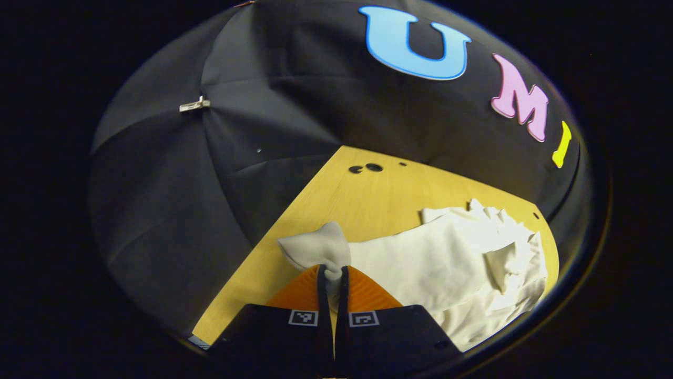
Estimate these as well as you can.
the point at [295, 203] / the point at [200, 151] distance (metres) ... 0.375
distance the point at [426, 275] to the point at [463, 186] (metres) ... 0.442
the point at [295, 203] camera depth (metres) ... 0.318
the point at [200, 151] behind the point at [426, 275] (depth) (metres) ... 0.178
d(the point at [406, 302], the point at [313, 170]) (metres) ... 0.566
